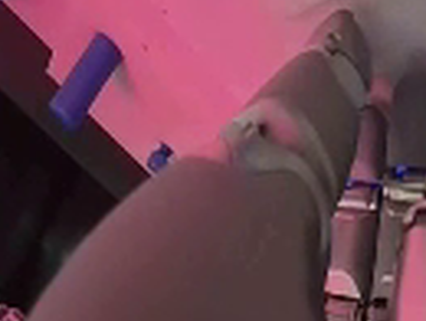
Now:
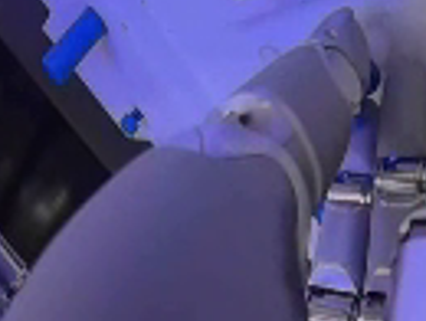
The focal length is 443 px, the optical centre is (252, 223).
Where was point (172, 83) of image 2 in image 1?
[203, 106]
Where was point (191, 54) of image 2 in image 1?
[233, 68]
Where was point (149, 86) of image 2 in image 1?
[177, 116]
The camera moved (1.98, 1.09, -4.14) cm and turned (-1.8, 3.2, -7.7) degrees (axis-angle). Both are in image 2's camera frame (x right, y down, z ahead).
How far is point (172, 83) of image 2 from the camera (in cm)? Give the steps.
Same point in image 1: (203, 106)
Lens distortion: too large to triangulate
Depth ≈ 24.2 cm
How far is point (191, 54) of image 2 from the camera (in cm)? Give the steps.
Same point in image 1: (233, 68)
Lens distortion: too large to triangulate
Depth ≈ 21.0 cm
